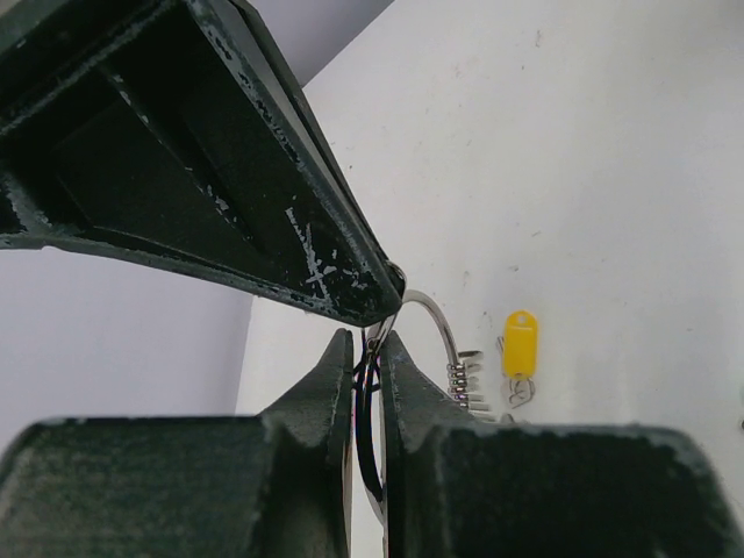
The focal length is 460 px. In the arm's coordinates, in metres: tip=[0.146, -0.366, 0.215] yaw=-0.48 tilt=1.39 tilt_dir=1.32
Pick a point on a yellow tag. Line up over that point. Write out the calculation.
Yellow tag: at (520, 330)
Where the gripper would land: (638, 399)
Error right in the picture: about -0.065 m
Error up in the picture: about 0.055 m
Picture right, in the arm's axes = (cos(yaw), sin(yaw)) = (cos(-0.48), sin(-0.48)) = (0.887, -0.462)
Picture up, in the arm's axes = (-sin(yaw), cos(yaw)) = (0.462, 0.887)
Move = error right * picture right + error up * picture up = -0.065 * (0.887, -0.462) + 0.055 * (0.462, 0.887) = (-0.032, 0.079) m
Goal = tip + move = (0.146, -0.366) + (-0.032, 0.079) = (0.114, -0.287) m
Distance to move = sqrt((-0.032)^2 + 0.079^2) = 0.085 m
Lined up before the move (within 0.02 m)? 0.085 >= 0.02, so no
